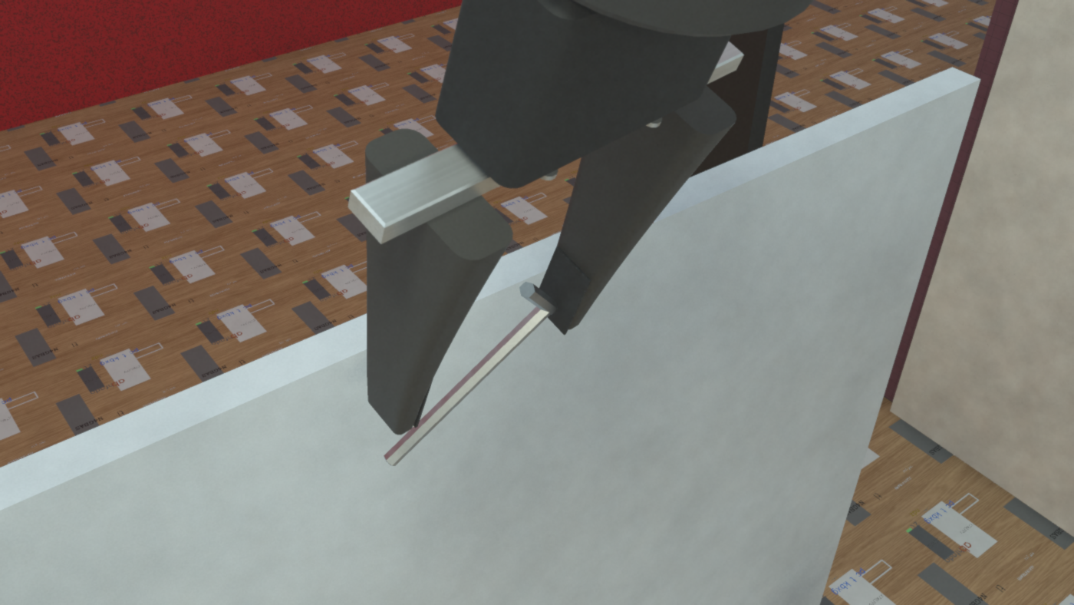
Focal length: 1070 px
Query: Using depth, how far is the spot at pixel (502,234) from the hex key at (478,372)?
Result: Best guess: 11.0 centimetres.
Query: Could you check if the hex key at (478,372) is closer to the camera than 70 centimetres?
Result: yes
Query: how about the spot at pixel (502,234), is it farther than 9 centimetres from the camera
Result: yes
Query: Give me the depth of the spot at pixel (499,8).
Result: Maybe 19.2 centimetres.
Query: Looking at this photo, would you say the spot at pixel (763,221) is nearer to the camera than the spot at pixel (554,262)?
Result: no
Query: please estimate depth for the spot at pixel (656,224)
Result: I'd say 51.1 centimetres.
